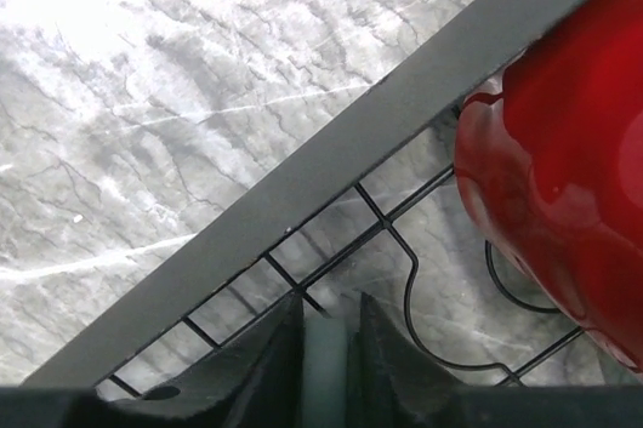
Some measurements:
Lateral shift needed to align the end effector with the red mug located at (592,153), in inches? 2.0 to the right
